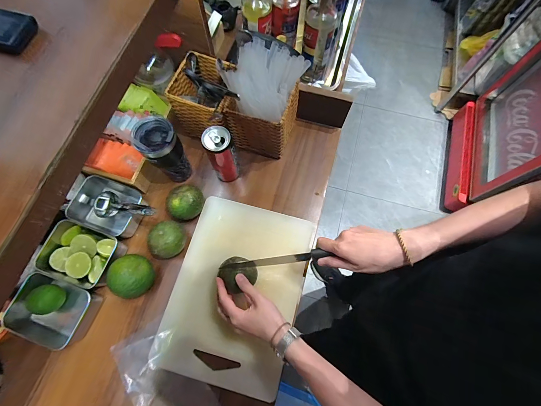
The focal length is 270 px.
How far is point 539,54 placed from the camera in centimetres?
118.6

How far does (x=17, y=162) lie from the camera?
484 millimetres

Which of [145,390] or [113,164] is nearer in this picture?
[145,390]

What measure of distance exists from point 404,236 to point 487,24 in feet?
6.53

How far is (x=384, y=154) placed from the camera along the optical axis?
159.1 cm

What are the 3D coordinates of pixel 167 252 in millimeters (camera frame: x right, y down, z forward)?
(-204, 97, 526)

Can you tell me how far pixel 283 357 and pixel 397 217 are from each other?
1263 mm

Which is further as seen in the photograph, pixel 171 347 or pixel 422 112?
pixel 422 112

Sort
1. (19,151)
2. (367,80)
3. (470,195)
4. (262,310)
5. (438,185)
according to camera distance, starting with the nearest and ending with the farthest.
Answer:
(262,310)
(19,151)
(367,80)
(470,195)
(438,185)

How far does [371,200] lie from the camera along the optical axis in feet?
4.86

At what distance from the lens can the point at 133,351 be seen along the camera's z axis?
19.95 inches

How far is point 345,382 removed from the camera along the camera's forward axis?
35.1 centimetres

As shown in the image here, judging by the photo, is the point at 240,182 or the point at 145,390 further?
the point at 240,182

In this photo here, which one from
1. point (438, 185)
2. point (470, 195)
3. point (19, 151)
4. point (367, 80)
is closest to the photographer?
point (19, 151)

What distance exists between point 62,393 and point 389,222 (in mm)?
1424

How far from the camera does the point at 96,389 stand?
20.18 inches

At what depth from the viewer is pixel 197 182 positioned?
25.22 inches

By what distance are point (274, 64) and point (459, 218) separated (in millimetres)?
387

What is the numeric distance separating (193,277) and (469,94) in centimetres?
178.5

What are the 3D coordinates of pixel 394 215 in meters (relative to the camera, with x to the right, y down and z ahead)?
(0.678, 0.069, 1.457)

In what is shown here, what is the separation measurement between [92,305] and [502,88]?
1930 millimetres

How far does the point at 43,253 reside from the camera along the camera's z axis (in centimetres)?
53.3

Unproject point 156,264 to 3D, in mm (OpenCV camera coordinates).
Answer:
(-247, 133, 578)
